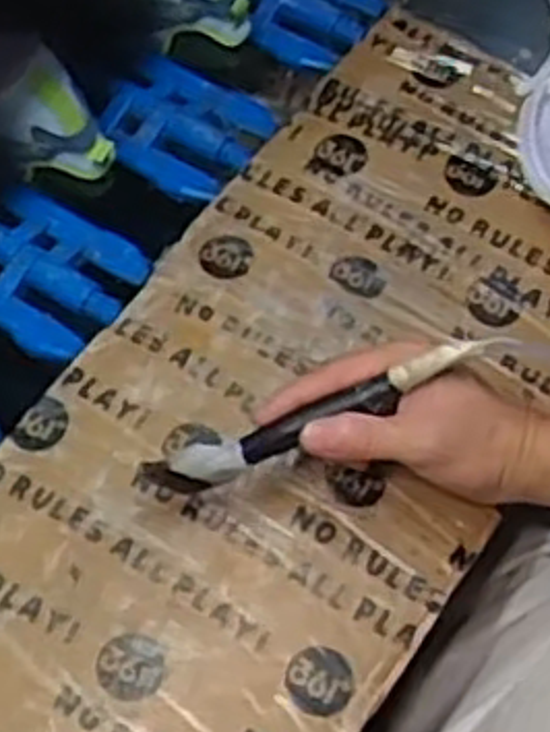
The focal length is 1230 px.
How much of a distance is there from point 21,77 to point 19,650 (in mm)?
327

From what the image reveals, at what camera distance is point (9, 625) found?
64.6cm

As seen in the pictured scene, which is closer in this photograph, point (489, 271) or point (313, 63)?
point (489, 271)

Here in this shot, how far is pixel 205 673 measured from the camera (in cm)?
63.3

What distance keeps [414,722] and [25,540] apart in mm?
243

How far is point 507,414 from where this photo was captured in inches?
24.16

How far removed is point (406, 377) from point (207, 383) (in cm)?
13.6

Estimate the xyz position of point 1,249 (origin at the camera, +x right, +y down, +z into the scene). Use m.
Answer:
(-0.174, -0.075, 0.785)

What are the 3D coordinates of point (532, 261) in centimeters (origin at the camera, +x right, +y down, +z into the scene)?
(15.6, -6.3, 73.8)

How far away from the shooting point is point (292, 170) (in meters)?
0.77

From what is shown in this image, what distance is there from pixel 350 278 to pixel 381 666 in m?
0.23

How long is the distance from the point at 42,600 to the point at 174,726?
0.306 ft

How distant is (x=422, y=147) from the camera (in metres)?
0.78

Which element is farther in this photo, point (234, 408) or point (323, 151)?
point (323, 151)

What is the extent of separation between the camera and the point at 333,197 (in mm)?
764

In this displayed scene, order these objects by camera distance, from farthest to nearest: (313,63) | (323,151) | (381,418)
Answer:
(313,63) → (323,151) → (381,418)

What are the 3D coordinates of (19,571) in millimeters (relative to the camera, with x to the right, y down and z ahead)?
(-132, 105, 658)

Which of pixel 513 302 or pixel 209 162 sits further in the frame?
pixel 209 162

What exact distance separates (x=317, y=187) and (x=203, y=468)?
217 millimetres

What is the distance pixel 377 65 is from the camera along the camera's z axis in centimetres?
81.8

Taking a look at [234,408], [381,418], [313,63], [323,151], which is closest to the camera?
[381,418]

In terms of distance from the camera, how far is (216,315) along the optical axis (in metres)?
0.72

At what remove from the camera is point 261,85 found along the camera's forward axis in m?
0.95
